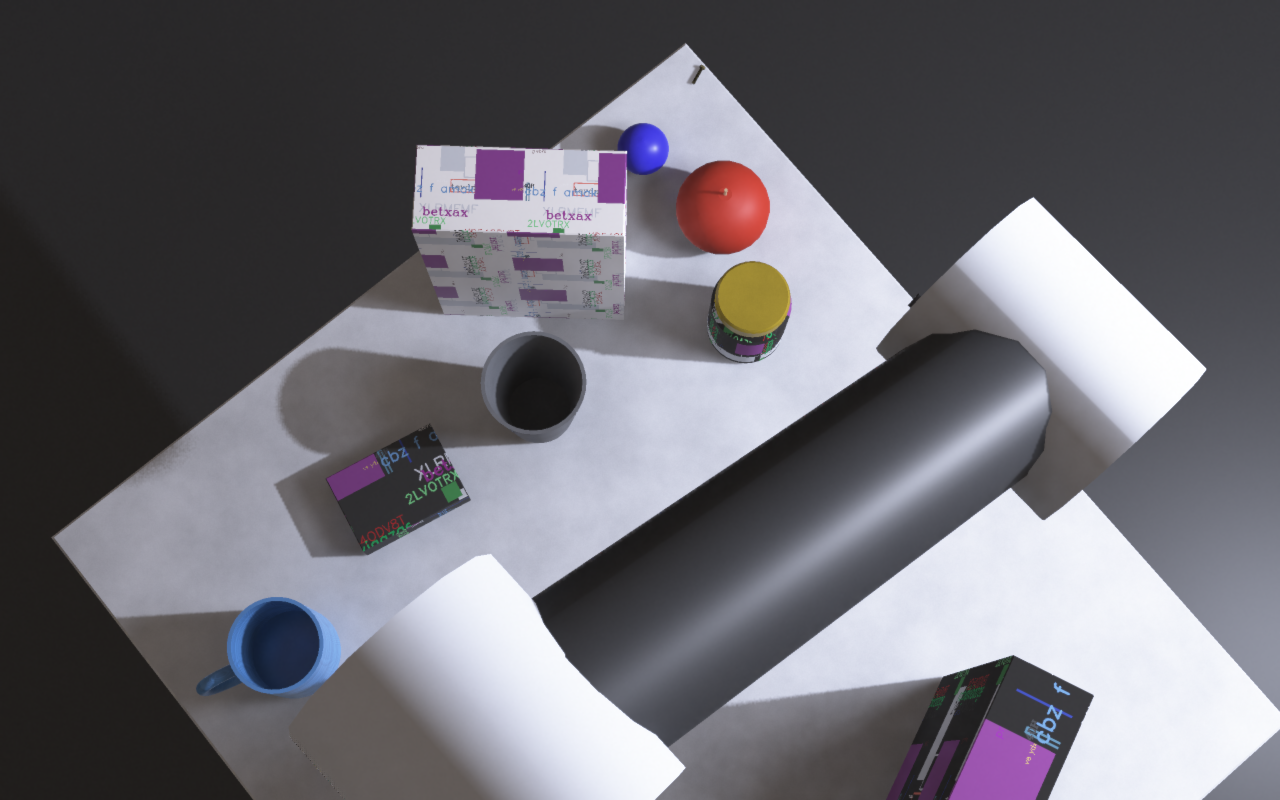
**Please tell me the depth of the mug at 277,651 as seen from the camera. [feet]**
4.6

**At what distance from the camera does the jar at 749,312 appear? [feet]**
4.5

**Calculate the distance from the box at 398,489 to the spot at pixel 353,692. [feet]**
2.5

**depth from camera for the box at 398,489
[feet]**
4.6

